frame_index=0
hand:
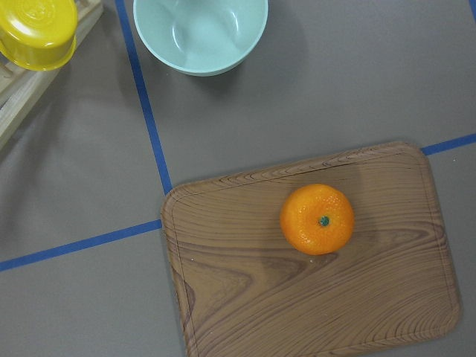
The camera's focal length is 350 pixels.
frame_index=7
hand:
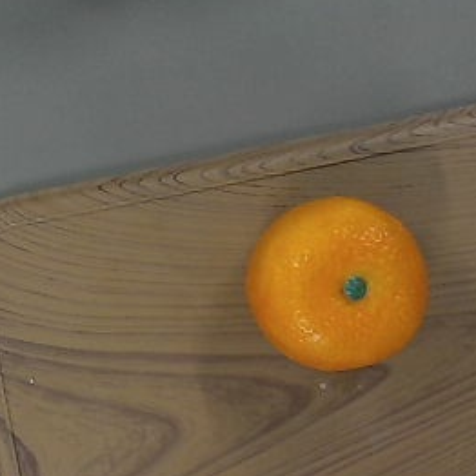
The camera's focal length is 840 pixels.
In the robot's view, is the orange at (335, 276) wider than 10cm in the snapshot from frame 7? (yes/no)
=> No.
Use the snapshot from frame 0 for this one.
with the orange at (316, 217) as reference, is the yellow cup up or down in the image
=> Up.
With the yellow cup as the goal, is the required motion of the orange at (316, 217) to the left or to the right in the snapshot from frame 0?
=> Left.
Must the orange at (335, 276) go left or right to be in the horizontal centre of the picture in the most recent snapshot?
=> Left.
